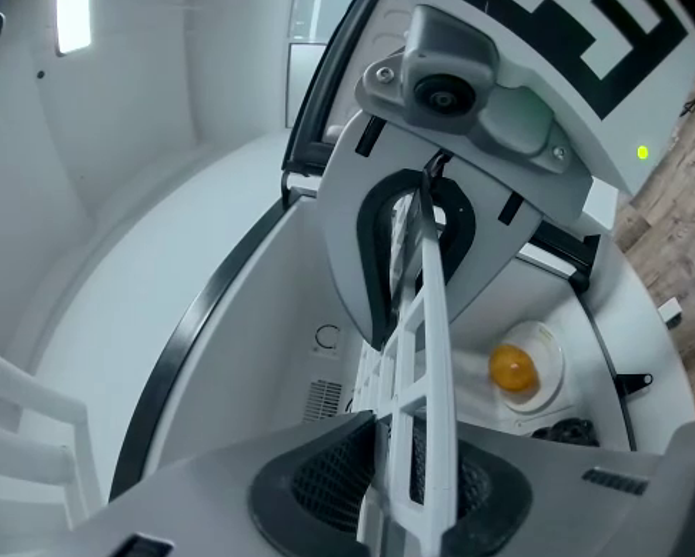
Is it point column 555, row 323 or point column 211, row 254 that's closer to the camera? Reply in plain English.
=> Point column 555, row 323 is closer.
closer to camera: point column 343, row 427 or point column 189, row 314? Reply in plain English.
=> Point column 343, row 427, I think.
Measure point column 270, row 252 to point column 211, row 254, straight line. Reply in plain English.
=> About 0.998 m.
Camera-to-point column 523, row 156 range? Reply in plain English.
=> Looks like 0.072 m.
